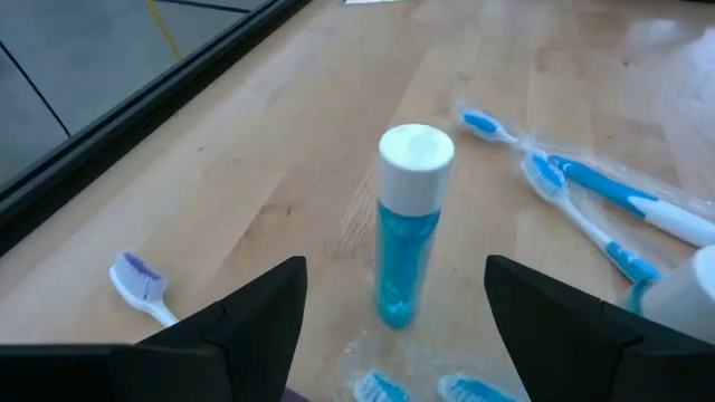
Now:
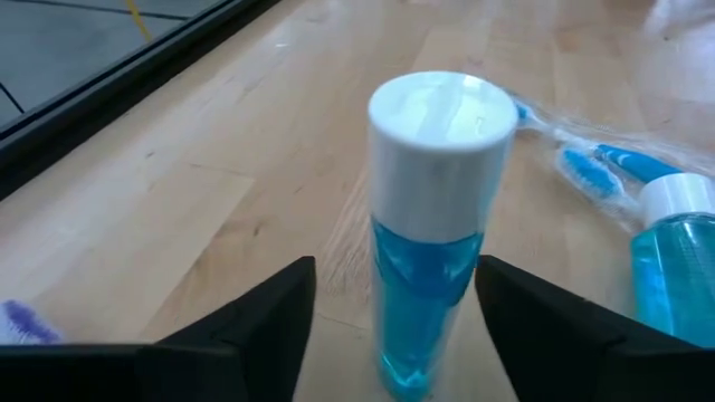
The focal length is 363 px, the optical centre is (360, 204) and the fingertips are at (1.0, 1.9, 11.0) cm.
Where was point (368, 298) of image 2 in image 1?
[371, 260]
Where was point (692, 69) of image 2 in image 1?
[641, 92]
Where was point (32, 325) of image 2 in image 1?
[144, 269]
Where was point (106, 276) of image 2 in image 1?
[181, 239]
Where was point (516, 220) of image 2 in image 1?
[485, 209]
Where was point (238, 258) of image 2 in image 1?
[276, 232]
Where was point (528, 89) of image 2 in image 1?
[504, 106]
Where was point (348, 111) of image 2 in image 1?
[357, 118]
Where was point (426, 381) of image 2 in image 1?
[407, 310]
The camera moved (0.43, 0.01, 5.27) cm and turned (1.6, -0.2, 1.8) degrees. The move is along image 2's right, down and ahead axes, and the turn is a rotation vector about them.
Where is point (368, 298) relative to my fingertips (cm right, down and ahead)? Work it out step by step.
Same point in image 1: (371, 260)
Lens distortion: small
Without the rotation = (371, 260) rotated by (-1.6, 0.2, -1.8) degrees = (374, 270)
Shift in y = 270 - 298 = -28 px
Pixels from centre = 270 - 204 = 66 px
Depth = (focal length * move down - pixels from centre * move ahead) / shift = (363 * 0.01 - 66 * 5.27) / (-28) = (3.63 - 347.82) / (-28) = -344.19 / (-28) = 12.3 cm
Right of the camera = (x - centre x) * depth / focal length = (368 - 360) * 12.3 / 363 = 0.3 cm
Down from the camera = (y - centre y) * depth / focal length = (298 - 204) * 12.3 / 363 = 3.2 cm
From the fingertips = (right, down, depth) - fingertips = (0.3, 3.2, 12.3) - (1.0, 1.9, 11.0) = (-0.7, 1.3, 1.3) cm
Between the fingers? maybe
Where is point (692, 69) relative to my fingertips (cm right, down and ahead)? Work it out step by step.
Same point in image 1: (641, 92)
Lens distortion: small
Without the rotation = (641, 92) rotated by (-1.6, 0.2, -1.8) degrees = (637, 94)
Shift in x = 637 - 692 = -55 px
Pixels from centre = 637 - 360 = 277 px
Depth = (focal length * move right - pixels from centre * move ahead) / shift = (363 * 0.43 - 277 * 5.27) / (-55) = (156.09 - 1459.79) / (-55) = -1303.7 / (-55) = 23.7 cm
Right of the camera ~ 21.9 cm
Down from the camera ~ -8.9 cm
From the fingertips = (right, down, depth) - fingertips = (21.9, -8.9, 23.7) - (1.0, 1.9, 11.0) = (20.9, -10.8, 12.7) cm
Between the fingers? no
